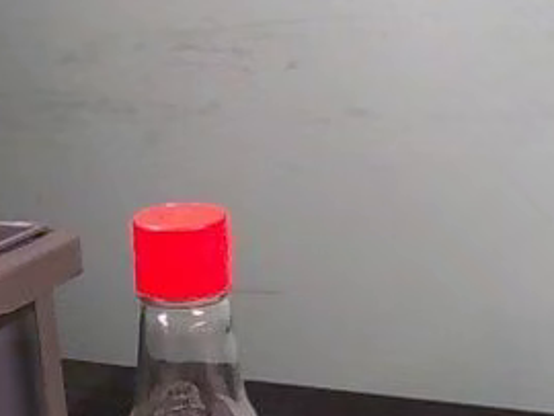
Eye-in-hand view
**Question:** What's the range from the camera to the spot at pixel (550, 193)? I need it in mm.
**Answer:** About 747 millimetres from the camera.

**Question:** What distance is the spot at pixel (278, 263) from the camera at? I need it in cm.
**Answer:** The spot at pixel (278, 263) sits about 83.0 centimetres away.

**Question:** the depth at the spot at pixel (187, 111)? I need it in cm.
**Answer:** 81.6 centimetres.

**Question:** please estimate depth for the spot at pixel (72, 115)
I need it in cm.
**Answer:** It's 84.8 centimetres away.

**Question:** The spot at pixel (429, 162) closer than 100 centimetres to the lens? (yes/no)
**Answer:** yes

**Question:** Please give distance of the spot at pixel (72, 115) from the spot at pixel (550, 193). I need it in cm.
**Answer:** It comes to 47.3 centimetres.

